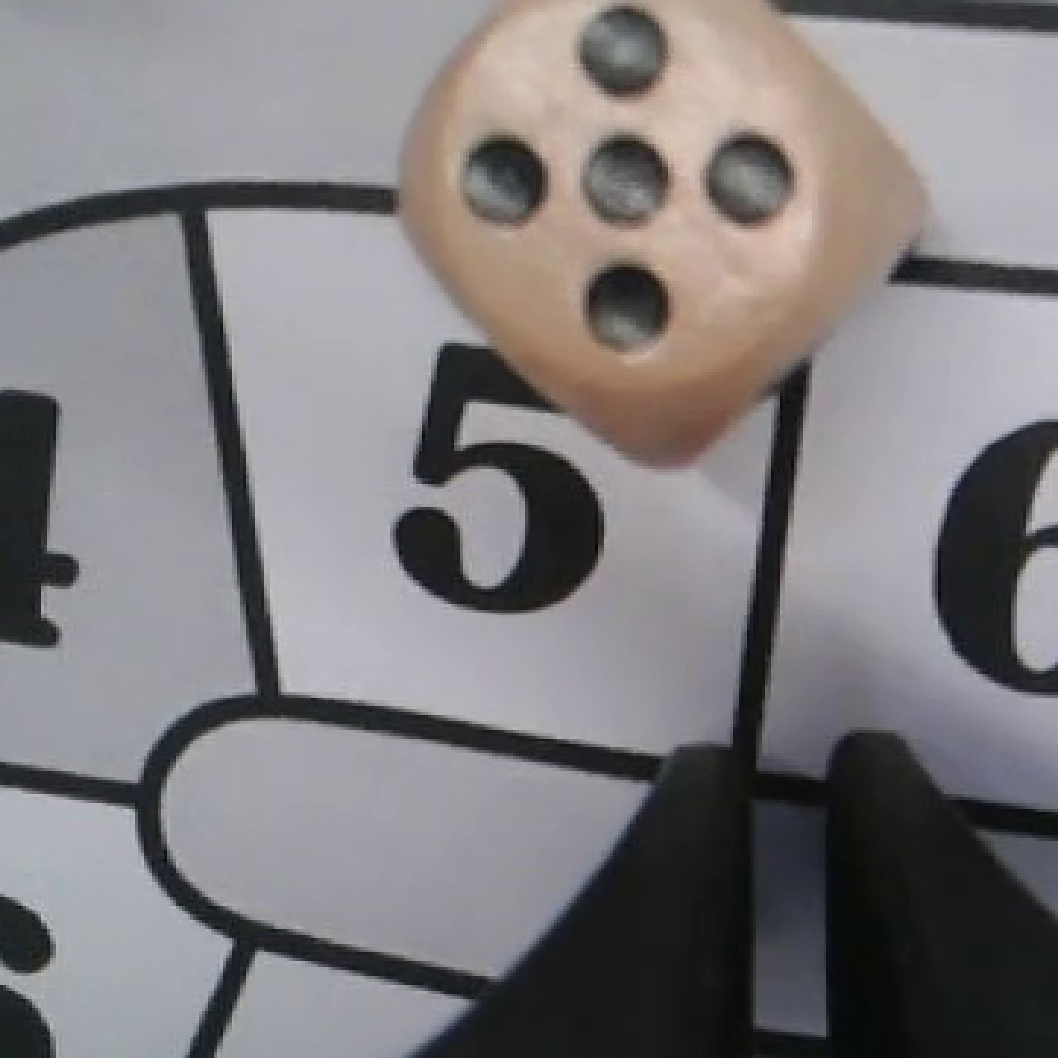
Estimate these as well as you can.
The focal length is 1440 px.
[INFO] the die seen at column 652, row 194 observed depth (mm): 94
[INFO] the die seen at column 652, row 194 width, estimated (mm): 30
